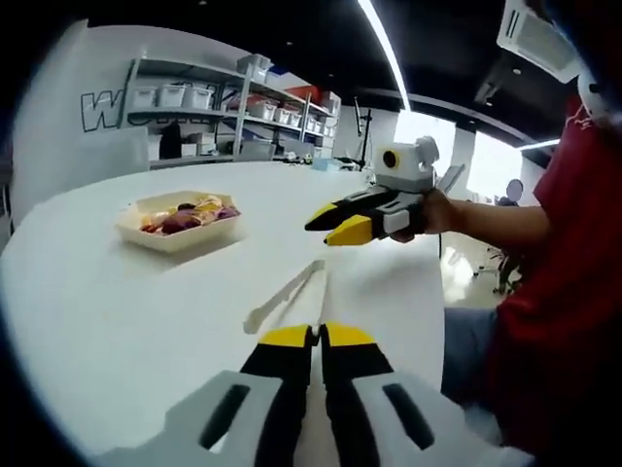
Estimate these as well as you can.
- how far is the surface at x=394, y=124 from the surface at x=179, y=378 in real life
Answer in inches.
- Approx. 230.9 inches
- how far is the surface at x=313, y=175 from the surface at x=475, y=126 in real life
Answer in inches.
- Approx. 207.8 inches
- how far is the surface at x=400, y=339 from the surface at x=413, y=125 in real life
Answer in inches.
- Approx. 223.8 inches
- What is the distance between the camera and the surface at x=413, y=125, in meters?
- Approx. 4.356 meters
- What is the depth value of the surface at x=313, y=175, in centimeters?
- Approx. 107.0 centimeters
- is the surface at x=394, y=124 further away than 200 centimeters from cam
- Yes
